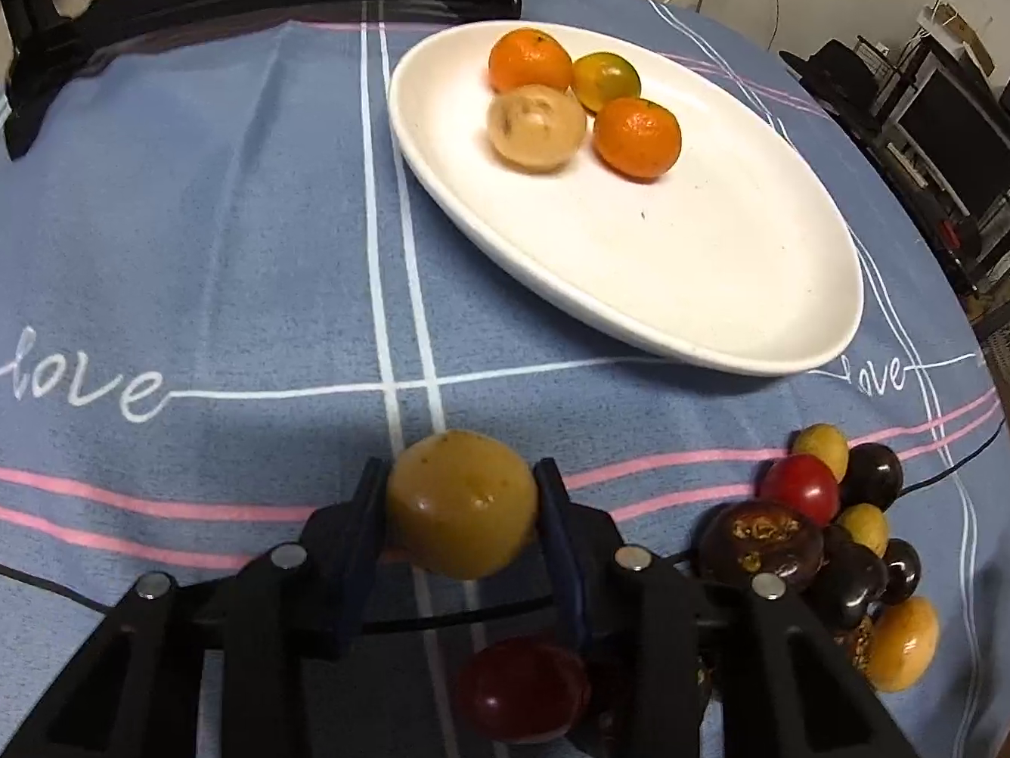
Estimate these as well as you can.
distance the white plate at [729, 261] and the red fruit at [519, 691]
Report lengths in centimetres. 19.9 centimetres
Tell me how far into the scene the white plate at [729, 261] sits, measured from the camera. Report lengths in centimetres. 19.2 centimetres
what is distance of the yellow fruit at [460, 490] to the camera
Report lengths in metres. 0.099 metres
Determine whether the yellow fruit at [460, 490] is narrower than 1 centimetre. no
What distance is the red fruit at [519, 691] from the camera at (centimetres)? 8.5 centimetres
